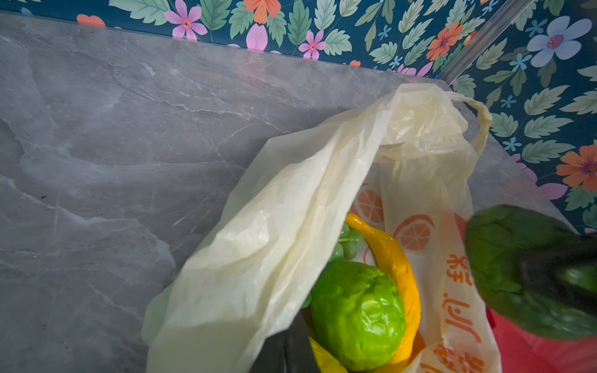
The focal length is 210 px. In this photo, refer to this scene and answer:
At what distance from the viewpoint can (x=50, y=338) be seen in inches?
5.44

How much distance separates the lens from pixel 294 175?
0.095 meters

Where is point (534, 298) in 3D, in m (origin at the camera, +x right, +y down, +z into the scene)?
(0.128, 0.053, 0.108)

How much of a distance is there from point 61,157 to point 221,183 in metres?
0.145

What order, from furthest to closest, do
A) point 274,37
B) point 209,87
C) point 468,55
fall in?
point 468,55, point 274,37, point 209,87

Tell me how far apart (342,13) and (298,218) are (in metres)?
0.476

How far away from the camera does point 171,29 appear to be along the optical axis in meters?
0.348

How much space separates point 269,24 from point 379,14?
0.775 feet

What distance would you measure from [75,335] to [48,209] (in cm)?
9.9

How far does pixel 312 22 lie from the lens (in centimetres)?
40.6

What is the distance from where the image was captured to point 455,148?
0.687 ft

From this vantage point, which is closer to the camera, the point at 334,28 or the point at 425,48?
the point at 334,28

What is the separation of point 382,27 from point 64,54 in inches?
21.81

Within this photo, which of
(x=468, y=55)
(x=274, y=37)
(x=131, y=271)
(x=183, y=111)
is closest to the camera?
(x=131, y=271)

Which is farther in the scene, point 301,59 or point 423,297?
point 301,59

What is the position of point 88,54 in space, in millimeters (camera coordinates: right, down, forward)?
(-250, -159, 263)

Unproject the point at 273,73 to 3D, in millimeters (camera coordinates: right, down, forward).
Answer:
(-24, -188, 364)

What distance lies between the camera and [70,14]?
298 millimetres

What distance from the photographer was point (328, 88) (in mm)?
396

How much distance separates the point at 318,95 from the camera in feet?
1.228

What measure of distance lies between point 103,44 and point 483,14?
79.2 centimetres

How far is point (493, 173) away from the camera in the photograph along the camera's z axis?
1.400 feet

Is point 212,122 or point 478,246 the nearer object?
point 478,246
